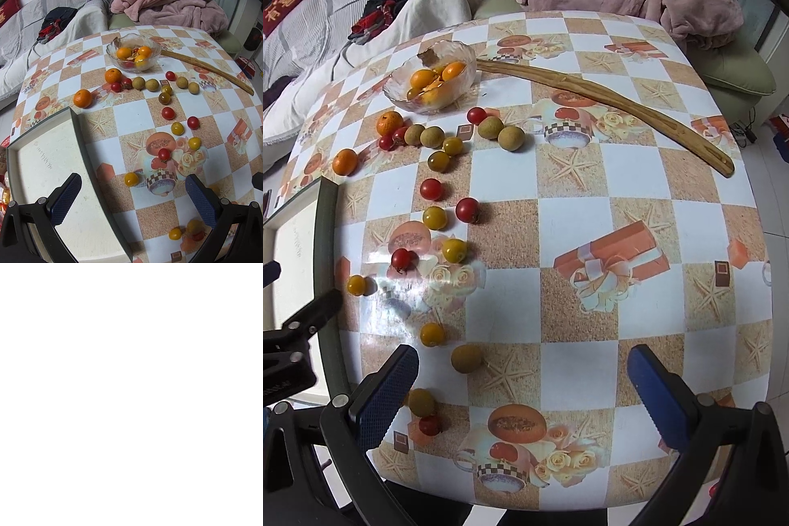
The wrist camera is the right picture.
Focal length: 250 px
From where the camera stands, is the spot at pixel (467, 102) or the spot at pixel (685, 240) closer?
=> spot at pixel (685, 240)
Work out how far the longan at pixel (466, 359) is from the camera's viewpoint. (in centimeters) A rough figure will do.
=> 19
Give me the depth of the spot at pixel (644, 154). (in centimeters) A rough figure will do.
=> 22
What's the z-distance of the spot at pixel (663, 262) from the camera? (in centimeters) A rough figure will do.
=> 20
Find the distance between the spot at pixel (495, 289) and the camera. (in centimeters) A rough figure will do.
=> 21
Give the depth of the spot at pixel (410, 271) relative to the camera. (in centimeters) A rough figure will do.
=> 23
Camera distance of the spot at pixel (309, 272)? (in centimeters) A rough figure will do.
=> 24
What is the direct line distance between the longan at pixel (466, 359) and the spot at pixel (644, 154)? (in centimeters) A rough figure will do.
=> 26
